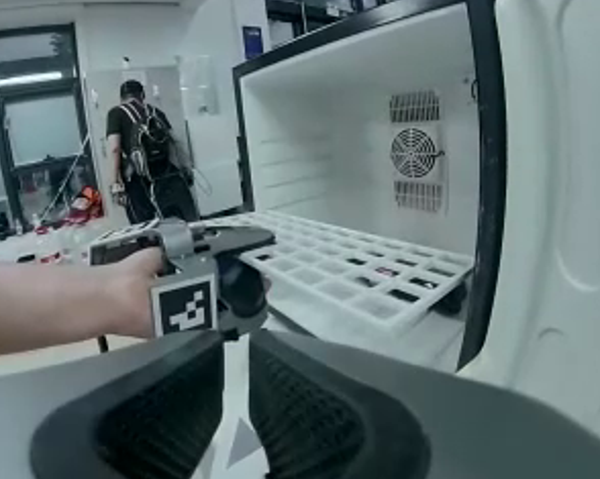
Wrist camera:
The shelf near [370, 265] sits one foot from the camera.
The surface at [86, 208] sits nine feet from the camera.
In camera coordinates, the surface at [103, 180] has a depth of eight feet.
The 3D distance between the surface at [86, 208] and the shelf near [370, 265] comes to eleven feet.
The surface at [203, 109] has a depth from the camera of ten feet.
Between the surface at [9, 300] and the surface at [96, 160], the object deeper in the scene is the surface at [96, 160].
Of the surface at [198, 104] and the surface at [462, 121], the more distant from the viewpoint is the surface at [198, 104].
